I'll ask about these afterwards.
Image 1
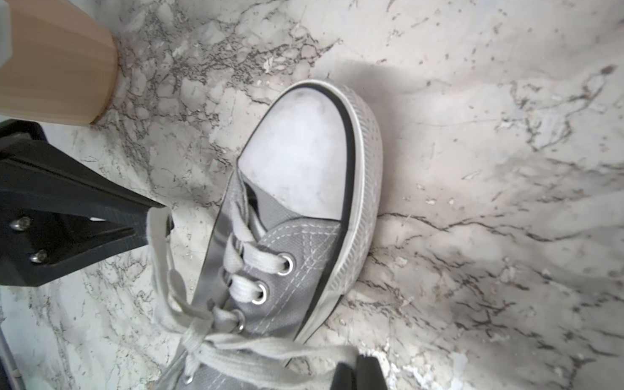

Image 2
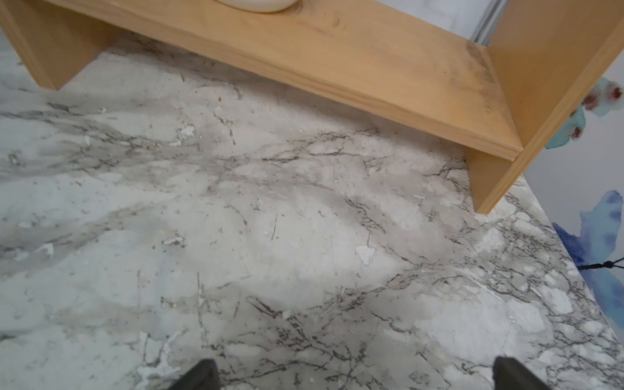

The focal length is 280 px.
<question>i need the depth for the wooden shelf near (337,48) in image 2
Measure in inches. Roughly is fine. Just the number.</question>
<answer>8</answer>
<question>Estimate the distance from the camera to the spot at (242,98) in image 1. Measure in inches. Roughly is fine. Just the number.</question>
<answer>9</answer>
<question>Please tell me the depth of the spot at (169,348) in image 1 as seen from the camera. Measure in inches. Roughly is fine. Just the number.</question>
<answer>9</answer>
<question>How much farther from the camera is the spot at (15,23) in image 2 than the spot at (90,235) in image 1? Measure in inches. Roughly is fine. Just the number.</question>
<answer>1</answer>
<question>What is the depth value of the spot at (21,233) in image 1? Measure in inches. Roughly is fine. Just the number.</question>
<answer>6</answer>
